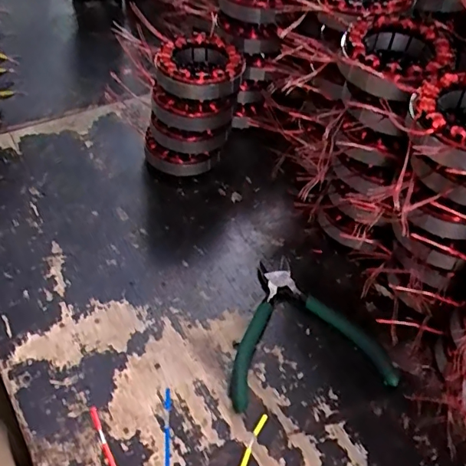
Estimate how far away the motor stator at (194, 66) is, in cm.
48.3
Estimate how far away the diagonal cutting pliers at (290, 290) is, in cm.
41.2
